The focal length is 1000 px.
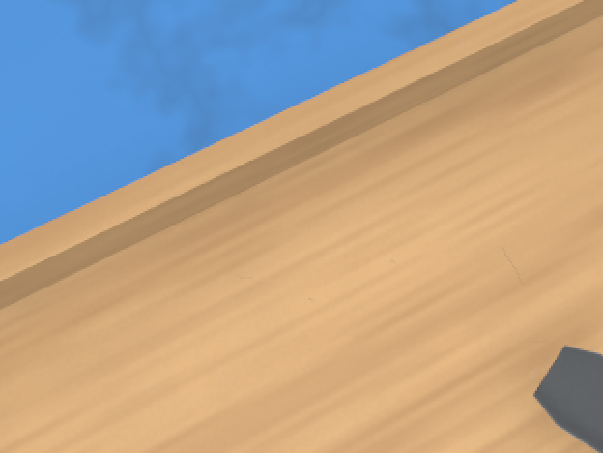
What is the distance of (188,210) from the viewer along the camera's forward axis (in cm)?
19.2

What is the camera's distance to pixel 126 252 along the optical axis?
19.2 centimetres

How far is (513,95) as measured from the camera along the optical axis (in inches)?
7.91

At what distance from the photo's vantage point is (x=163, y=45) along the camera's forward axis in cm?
21.5

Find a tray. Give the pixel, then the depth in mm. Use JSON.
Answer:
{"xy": [408, 302], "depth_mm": 184}

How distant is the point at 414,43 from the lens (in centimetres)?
21.2
